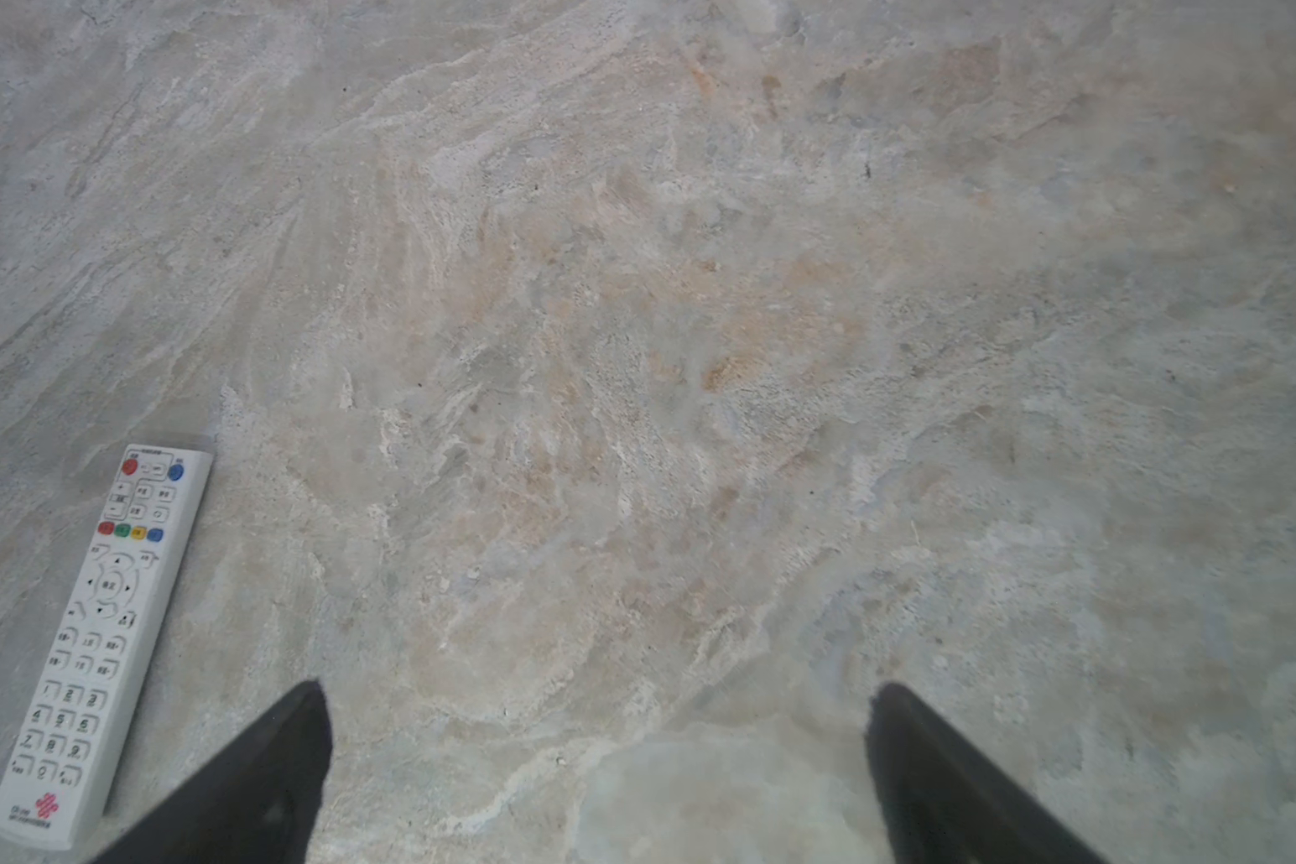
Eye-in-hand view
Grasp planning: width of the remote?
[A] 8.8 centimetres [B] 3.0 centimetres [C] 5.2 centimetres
[C] 5.2 centimetres
